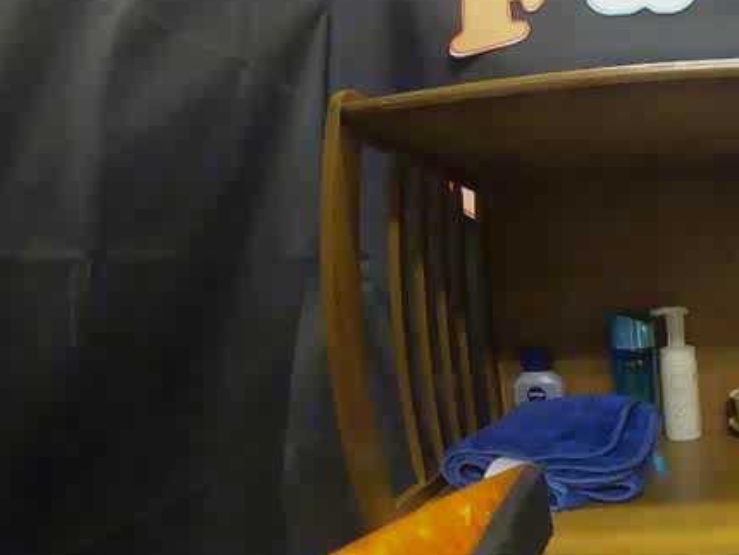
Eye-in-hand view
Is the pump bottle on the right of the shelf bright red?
No, the pump bottle is white.
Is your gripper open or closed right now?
I can't tell for sure, because only one orange and dark piece that may be part of the gripper is clearly in view at the bottom.
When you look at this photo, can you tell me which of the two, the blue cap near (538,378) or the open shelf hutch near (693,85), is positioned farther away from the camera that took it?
the blue cap
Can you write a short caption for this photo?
A wooden shelf with slatted sides holds a cloth and a few bottles, with dark fabric hanging beside it.
